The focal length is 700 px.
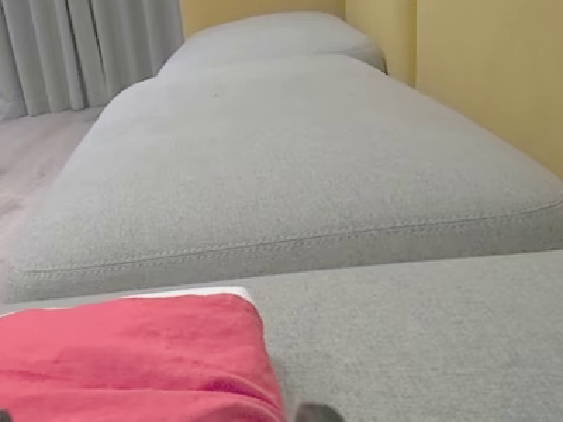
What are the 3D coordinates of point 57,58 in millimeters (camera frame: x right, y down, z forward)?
(-1144, -780, 3654)

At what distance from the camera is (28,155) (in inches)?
110.08

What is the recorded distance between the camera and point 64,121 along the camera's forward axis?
3400 millimetres

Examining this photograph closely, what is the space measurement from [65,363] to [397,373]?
0.487ft

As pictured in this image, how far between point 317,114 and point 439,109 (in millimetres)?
160

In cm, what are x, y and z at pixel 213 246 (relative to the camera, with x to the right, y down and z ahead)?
(-6.1, 3.1, 64.1)

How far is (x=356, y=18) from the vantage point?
7.776ft

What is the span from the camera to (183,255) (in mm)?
637

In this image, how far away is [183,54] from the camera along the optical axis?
2189 millimetres

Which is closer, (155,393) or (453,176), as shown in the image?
(155,393)

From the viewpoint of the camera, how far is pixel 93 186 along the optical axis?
0.776 metres

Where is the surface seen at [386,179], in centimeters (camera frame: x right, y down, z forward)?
(9.5, -2.6, 70.6)

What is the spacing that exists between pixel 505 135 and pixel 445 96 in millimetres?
351

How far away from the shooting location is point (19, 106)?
12.171 feet

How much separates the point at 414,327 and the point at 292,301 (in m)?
0.074

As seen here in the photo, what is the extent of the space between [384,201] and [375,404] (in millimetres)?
398

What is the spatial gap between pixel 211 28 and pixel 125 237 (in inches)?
82.31

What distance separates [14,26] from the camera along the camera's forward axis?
360.3 centimetres

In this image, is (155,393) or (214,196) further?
(214,196)

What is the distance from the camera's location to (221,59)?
1833 millimetres
